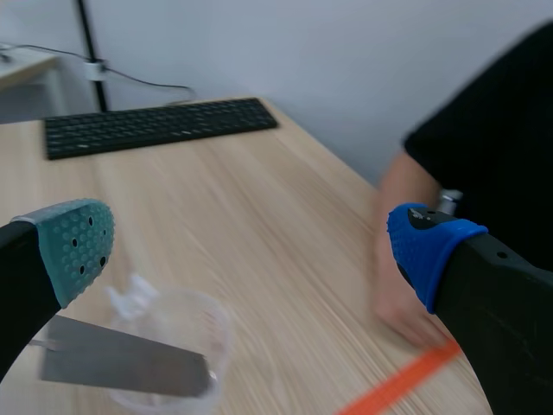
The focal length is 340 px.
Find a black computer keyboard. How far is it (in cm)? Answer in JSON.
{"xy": [73, 136], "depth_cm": 56.0}
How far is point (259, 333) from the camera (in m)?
0.350
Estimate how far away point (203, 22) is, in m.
0.732
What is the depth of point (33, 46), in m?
0.825
